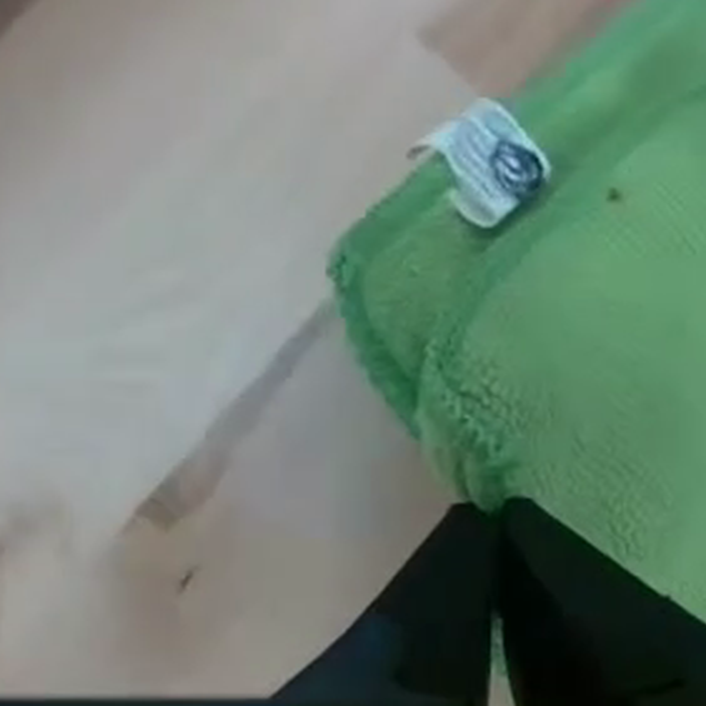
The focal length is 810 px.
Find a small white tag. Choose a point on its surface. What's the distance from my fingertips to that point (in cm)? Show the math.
Where the fingertips would meet: at (487, 538), depth ≈ 11.0 cm
Small white tag: at (486, 163), depth ≈ 14.3 cm
Ahead = object depth - fingertip depth = 14.3 - 11.0 = 3.3 cm
Right of the fingertips ≈ 0.3 cm
Down from the fingertips ≈ -6.0 cm
Straight-line distance = √(ahead² + right² + down²) = √(3.3² + 0.3² + (-6.0)²) = 6.9 cm
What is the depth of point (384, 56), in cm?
17.0
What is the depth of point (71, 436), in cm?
16.3
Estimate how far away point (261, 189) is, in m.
0.167
